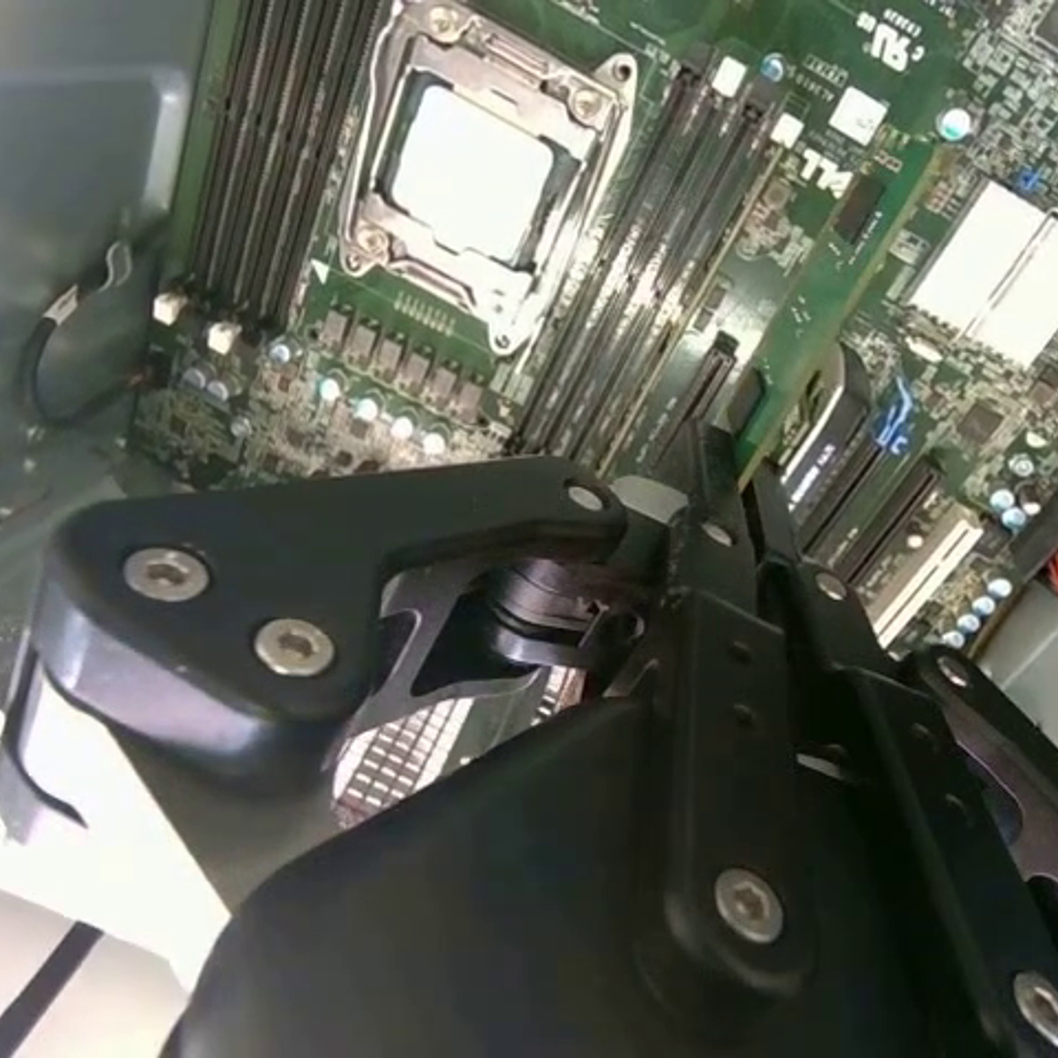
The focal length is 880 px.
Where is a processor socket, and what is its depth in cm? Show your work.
Pixel: (490, 148)
Endpoints: (358, 145), (595, 213)
Size in pixels = √((595 − 358)² + (213 − 145)²) = 247 px
Real size ≈ 7.7 cm
Distance from the camera = focal length × real size ÷ size in pixels = 880 × 7.7 ÷ 247 = 27.4 cm
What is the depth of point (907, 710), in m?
0.100
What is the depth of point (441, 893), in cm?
6.3
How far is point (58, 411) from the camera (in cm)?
28.6
